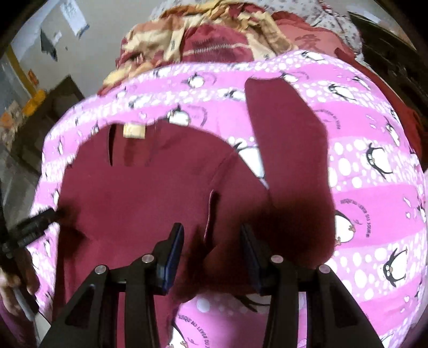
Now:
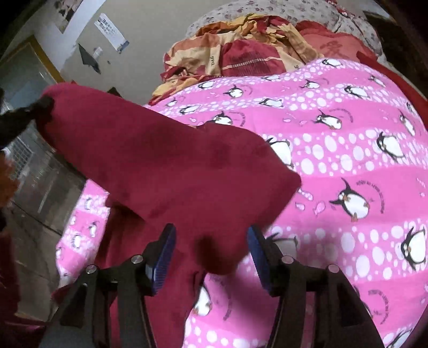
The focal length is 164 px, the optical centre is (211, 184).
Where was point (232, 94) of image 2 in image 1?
[191, 83]
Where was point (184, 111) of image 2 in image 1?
[133, 104]
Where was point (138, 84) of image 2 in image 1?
[93, 70]
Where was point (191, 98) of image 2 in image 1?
[144, 88]
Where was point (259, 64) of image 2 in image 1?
[224, 50]
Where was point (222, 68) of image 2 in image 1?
[183, 53]
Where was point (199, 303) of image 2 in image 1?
[174, 341]
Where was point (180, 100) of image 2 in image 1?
[131, 90]
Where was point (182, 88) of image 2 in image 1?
[135, 75]
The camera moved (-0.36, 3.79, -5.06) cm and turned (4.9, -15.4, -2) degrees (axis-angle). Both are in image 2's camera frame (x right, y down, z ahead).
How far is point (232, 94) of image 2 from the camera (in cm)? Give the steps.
Same point in image 1: (191, 83)
Lens distortion: too large to triangulate
Estimated depth: about 35.5 cm
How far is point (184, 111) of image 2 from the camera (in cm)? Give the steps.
Same point in image 1: (133, 104)
Lens distortion: too large to triangulate
Estimated depth: about 36.4 cm
